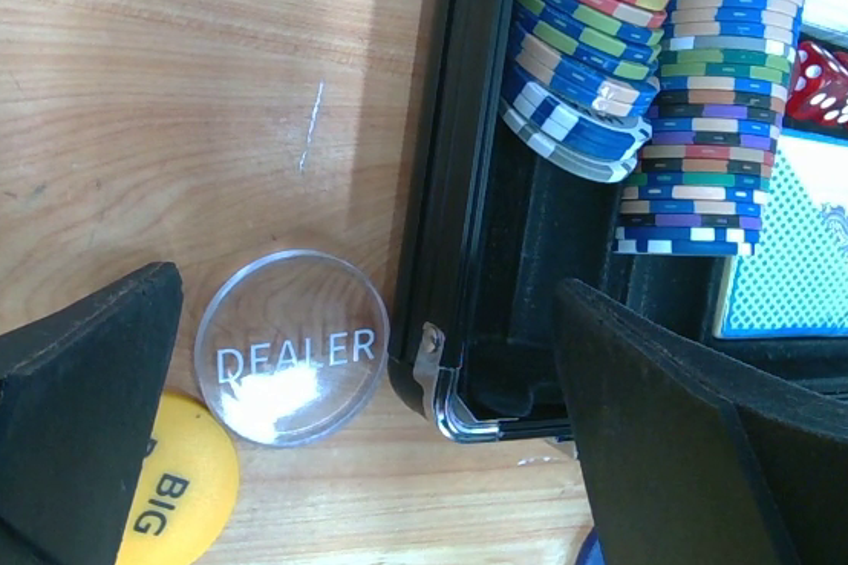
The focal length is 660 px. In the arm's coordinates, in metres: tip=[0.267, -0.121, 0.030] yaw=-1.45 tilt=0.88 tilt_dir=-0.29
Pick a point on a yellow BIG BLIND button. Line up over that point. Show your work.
Yellow BIG BLIND button: pixel (189, 483)
Going straight down, the gripper lands at: (328, 271)
Gap right in the picture ≈ -0.035 m
Gap up in the picture ≈ -0.049 m
Picture right, in the arm's axes = (cos(yaw), sin(yaw)) = (cos(-1.45), sin(-1.45)) = (0.121, -0.993)
Picture up, in the arm's axes = (-sin(yaw), cos(yaw)) = (0.993, 0.121)
Move = gap right · picture right + gap up · picture up = -0.035 · (0.121, -0.993) + (-0.049) · (0.993, 0.121) = (-0.053, 0.029) m
Goal = tip + move = (0.267, -0.121) + (-0.053, 0.029) = (0.214, -0.092) m
Distance to move = √((-0.053)² + 0.029²) = 0.060 m
Lined up before the move (within 0.02 m)? 0.060 ≥ 0.02, so no
